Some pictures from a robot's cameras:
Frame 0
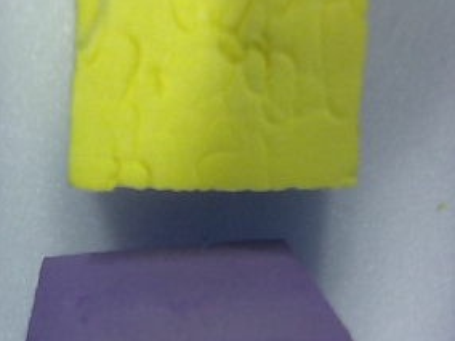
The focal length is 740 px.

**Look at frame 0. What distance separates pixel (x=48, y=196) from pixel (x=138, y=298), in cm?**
8.1 cm

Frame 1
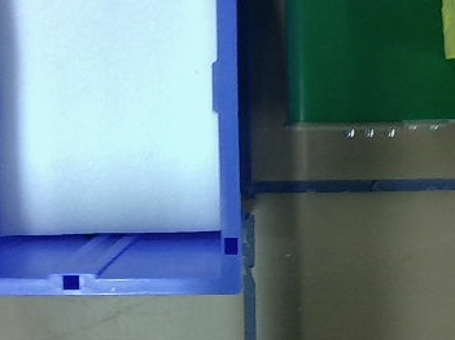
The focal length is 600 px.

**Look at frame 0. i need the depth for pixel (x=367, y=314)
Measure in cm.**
23.0 cm

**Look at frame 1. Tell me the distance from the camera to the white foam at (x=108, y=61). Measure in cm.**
43.9 cm

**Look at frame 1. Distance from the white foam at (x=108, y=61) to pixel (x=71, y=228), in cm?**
12.3 cm

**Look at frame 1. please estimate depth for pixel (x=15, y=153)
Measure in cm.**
43.8 cm

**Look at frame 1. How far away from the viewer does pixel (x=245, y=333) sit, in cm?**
48.2 cm

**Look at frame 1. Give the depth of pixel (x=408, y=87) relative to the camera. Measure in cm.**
37.9 cm

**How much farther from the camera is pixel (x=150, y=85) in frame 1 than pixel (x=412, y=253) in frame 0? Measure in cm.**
21.1 cm

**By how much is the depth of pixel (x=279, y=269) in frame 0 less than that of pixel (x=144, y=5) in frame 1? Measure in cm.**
28.5 cm

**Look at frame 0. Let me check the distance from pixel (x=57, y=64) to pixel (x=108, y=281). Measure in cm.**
8.1 cm

